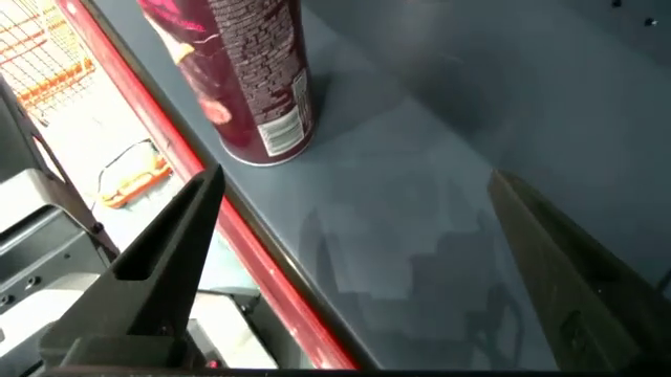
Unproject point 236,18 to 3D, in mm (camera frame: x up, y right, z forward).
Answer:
(66, -37, 131)

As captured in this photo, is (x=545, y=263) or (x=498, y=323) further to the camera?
(x=498, y=323)

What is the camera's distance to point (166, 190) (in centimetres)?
124.2

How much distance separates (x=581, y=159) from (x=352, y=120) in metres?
0.147

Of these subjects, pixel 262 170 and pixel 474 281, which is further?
pixel 262 170

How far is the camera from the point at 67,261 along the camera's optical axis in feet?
1.098

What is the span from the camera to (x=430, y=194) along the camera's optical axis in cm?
21.1

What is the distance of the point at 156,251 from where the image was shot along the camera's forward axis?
90 mm

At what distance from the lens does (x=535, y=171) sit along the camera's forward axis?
21.3 centimetres

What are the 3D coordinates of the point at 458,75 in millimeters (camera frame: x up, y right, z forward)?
(81, 90, 246)

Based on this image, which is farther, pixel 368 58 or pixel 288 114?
pixel 368 58

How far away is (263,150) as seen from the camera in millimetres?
213

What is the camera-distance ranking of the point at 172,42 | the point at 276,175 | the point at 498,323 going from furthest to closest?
the point at 276,175, the point at 498,323, the point at 172,42

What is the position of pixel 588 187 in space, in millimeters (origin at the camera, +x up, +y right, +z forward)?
(1, 154, 206)

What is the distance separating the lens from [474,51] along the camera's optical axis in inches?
9.99

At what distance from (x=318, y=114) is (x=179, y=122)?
3.99 inches

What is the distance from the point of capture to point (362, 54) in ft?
0.859

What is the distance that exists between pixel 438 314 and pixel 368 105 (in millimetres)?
143

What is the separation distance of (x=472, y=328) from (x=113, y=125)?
5.011 feet

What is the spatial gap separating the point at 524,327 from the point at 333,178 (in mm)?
133

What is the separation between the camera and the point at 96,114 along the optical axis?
1.365 meters

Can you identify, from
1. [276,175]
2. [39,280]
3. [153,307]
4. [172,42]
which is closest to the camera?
[153,307]
